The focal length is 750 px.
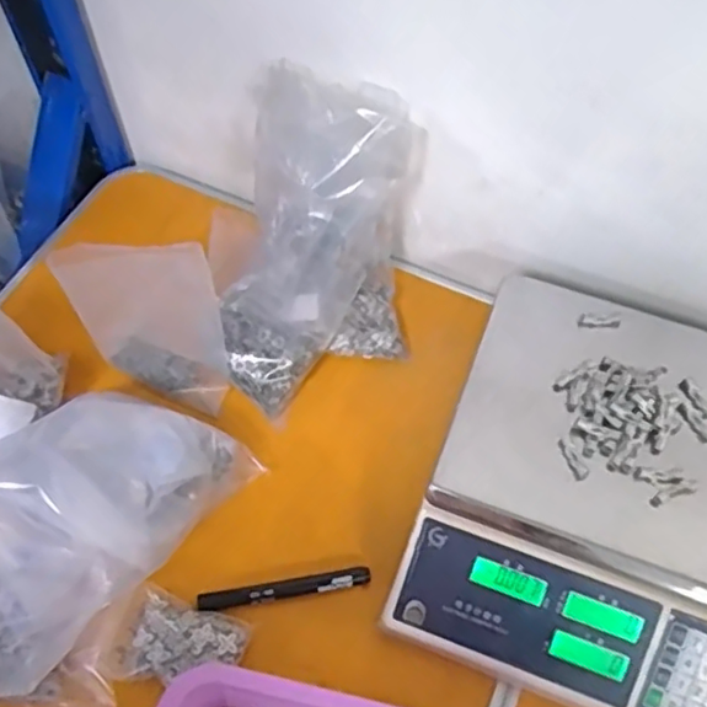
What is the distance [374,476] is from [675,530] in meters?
0.253

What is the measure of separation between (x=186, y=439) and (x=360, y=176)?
0.271 metres

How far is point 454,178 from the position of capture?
676 millimetres

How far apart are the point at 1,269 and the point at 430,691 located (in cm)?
66.1

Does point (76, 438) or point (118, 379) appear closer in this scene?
point (76, 438)

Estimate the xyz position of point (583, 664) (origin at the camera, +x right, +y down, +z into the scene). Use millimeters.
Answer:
(174, 236, 562)

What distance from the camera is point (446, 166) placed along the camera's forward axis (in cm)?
67.0

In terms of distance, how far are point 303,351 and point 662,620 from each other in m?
0.370

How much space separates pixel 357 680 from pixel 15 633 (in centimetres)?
26.8

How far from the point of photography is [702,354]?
0.618 meters

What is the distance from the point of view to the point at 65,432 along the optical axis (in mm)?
597

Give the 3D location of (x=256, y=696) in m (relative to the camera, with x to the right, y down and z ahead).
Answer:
(-0.069, 0.245, 0.530)

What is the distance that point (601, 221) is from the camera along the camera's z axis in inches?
24.78

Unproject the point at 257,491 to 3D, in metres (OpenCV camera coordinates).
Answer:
(-0.086, 0.124, 0.670)

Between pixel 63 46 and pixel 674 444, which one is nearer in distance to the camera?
pixel 674 444

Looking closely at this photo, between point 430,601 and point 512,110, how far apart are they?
0.394 m

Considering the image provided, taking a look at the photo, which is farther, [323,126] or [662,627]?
[323,126]

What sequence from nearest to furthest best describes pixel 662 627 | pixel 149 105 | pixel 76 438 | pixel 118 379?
pixel 662 627
pixel 76 438
pixel 118 379
pixel 149 105

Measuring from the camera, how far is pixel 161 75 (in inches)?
31.24

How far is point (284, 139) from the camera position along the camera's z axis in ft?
2.162

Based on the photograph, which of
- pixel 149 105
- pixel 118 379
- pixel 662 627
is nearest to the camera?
pixel 662 627

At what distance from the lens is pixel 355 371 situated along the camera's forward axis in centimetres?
71.8

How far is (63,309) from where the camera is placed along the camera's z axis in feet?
2.446
